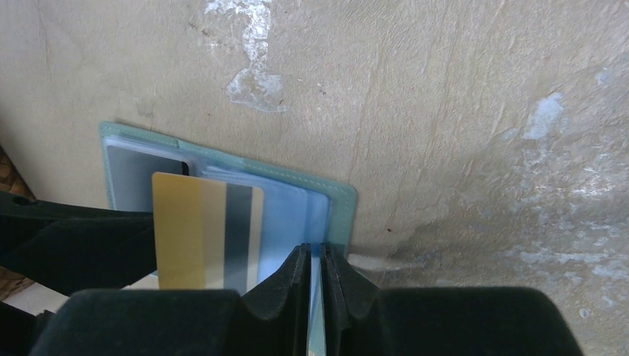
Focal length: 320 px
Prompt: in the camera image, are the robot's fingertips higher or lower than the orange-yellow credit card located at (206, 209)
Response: lower

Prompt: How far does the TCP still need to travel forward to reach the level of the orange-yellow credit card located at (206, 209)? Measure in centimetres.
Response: 2.9

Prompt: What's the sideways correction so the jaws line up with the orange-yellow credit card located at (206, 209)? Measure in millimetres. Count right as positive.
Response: -56

